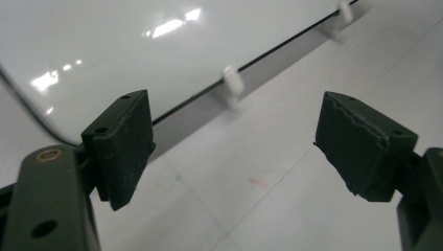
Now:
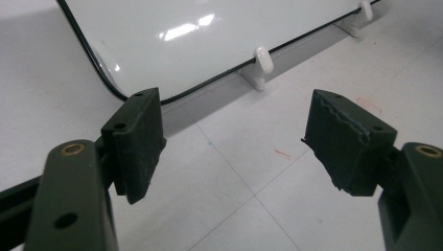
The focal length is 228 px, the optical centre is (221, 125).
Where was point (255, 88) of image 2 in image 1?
[228, 108]
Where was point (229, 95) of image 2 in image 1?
[199, 119]
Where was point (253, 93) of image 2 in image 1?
[226, 114]
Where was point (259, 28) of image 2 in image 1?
[225, 45]
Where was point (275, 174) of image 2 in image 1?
[250, 206]
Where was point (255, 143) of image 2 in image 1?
[228, 172]
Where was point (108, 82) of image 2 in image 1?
[48, 127]
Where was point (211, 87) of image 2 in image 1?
[180, 111]
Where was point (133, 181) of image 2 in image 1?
on the gripper
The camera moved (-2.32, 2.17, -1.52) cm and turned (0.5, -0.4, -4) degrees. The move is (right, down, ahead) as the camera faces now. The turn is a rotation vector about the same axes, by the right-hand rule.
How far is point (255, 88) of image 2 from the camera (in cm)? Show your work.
In image 1: (228, 108)
Lens distortion: small
Without the rotation = (228, 108) rotated by (-0.5, 0.4, 4) degrees = (231, 111)
Shift in x = 231 − 255 = -24 px
Pixels from centre = 231 − 221 = 10 px
Depth = (focal length × move right − pixels from centre × move ahead) ÷ shift = (228 × (-2.32) − 10 × (-1.52)) ÷ (-24) = (-528.96 − (-15.2)) ÷ (-24) = -513.76 ÷ (-24) = 21.4 cm
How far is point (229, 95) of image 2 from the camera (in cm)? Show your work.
In image 1: (199, 119)
Lens distortion: small
Without the rotation = (199, 119) rotated by (-0.5, 0.4, 4) degrees = (201, 120)
Shift in x = 201 − 229 = -28 px
Pixels from centre = 201 − 221 = -20 px
Depth = (focal length × move right − pixels from centre × move ahead) ÷ shift = (228 × (-2.32) − (-20) × (-1.52)) ÷ (-28) = (-528.96 − 30.4) ÷ (-28) = -559.36 ÷ (-28) = 20.0 cm
